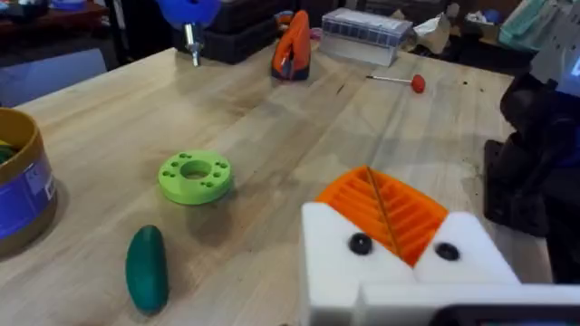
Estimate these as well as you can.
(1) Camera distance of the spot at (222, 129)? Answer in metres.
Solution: 0.525
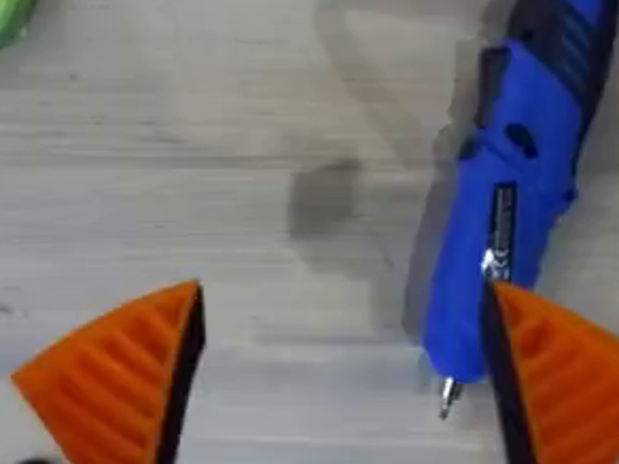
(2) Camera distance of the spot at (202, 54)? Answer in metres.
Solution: 0.373
